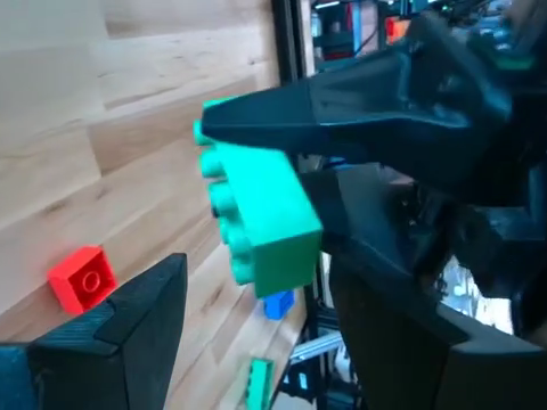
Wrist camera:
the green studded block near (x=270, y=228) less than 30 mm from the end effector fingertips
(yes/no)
yes
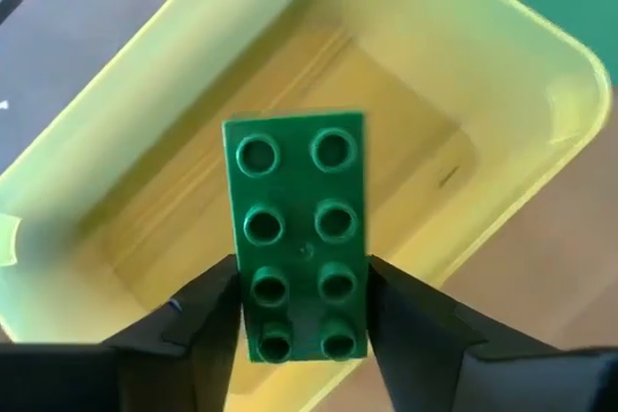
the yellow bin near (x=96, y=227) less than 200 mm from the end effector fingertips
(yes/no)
yes
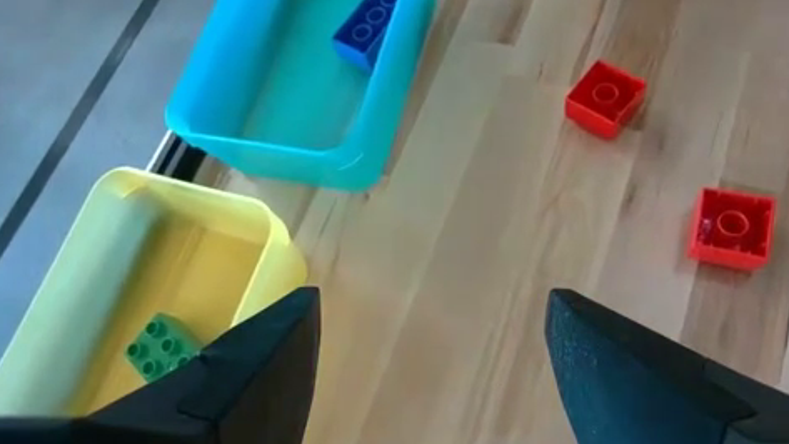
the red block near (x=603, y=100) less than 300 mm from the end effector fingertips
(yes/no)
yes
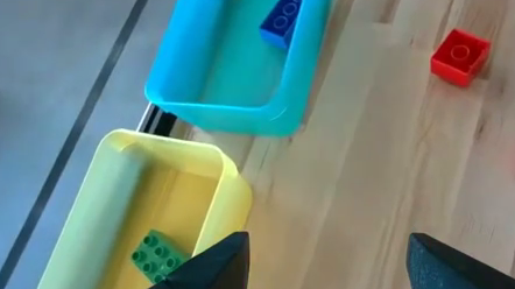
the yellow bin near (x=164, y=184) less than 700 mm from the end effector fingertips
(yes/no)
yes
